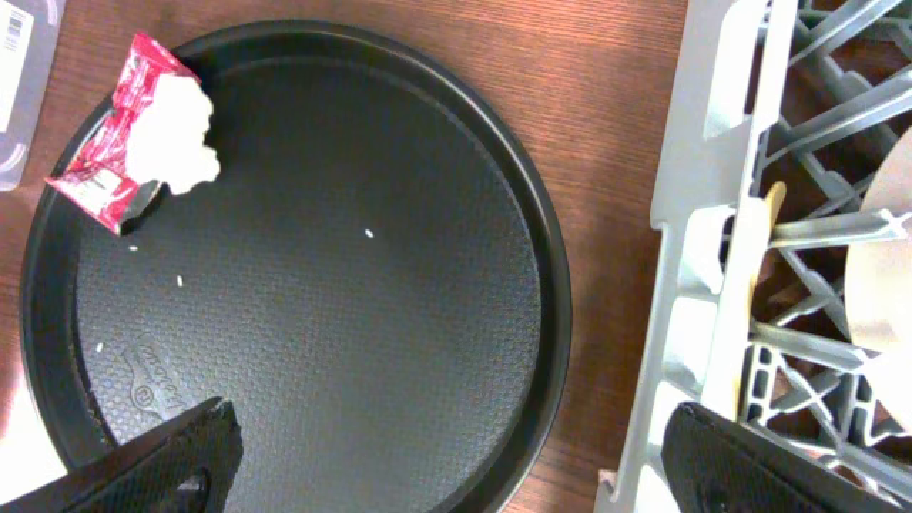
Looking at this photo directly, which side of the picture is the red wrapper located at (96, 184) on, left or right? left
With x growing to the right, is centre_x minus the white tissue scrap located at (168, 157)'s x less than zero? no
